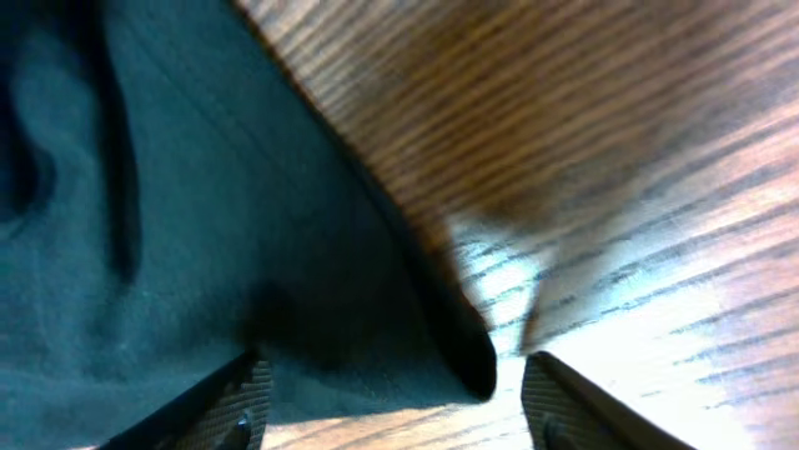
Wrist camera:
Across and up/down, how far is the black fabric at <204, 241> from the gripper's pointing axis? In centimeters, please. 4.3 centimeters to the left; 2.9 centimeters up
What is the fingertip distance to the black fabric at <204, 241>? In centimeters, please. Around 5.3 centimeters
